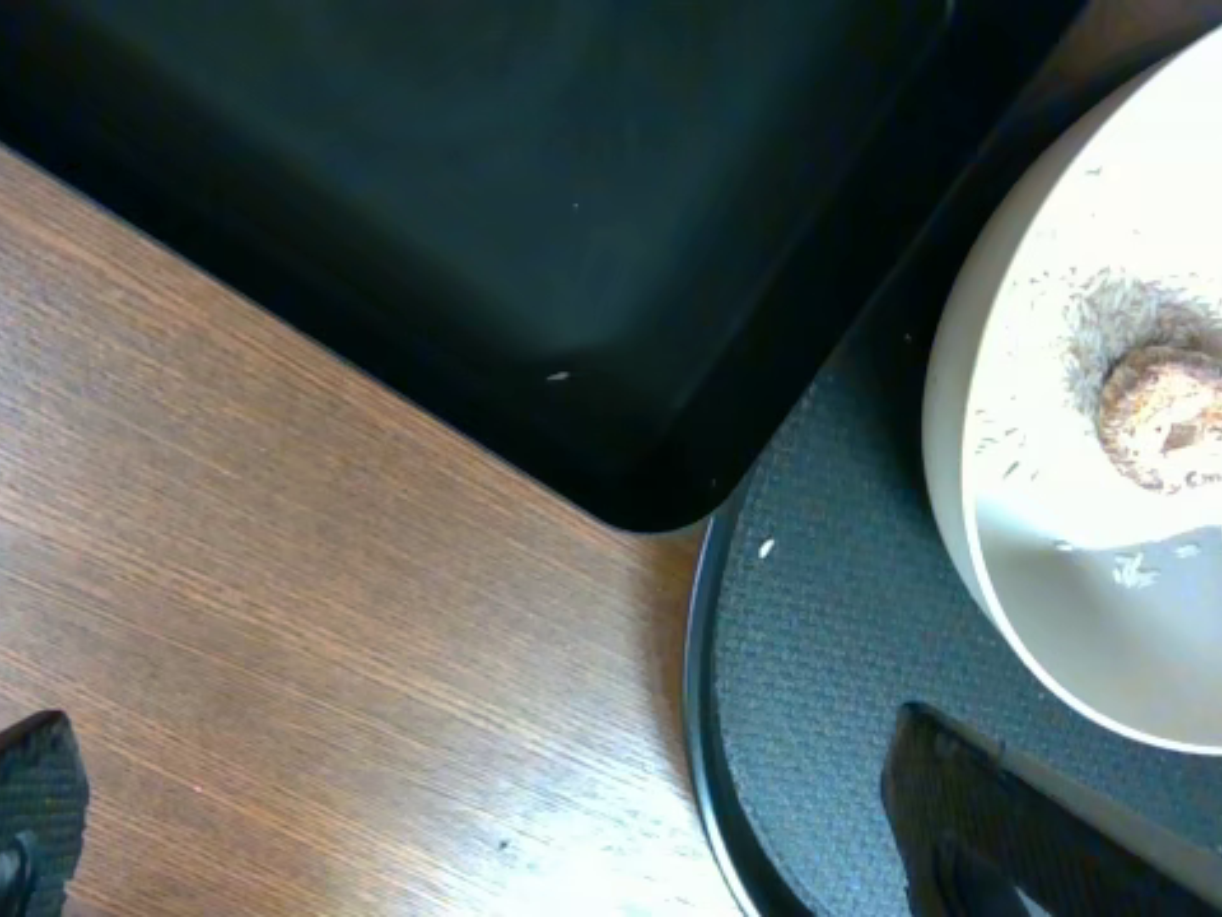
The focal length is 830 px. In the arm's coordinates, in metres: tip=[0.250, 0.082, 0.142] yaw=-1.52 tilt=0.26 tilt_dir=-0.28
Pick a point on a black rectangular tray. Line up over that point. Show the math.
Black rectangular tray: at (576, 202)
Spot straight below the gripper: (445, 467)
Error right in the image: about 0.037 m
Error up in the image: about 0.076 m
Image right, in the arm's axes = (cos(yaw), sin(yaw)) = (cos(-1.52), sin(-1.52)) = (0.051, -0.999)
Image up, in the arm's axes = (-sin(yaw), cos(yaw)) = (0.999, 0.051)
Move = error right * image right + error up * image up = 0.037 * (0.051, -0.999) + 0.076 * (0.999, 0.051) = (0.078, -0.033) m
New position = tip + move = (0.250, 0.082) + (0.078, -0.033) = (0.328, 0.049) m
Length of the move = sqrt(0.078^2 + (-0.033)^2) = 0.085 m
Lined up before moving (within 0.02 m)? 0.085 >= 0.02, so no
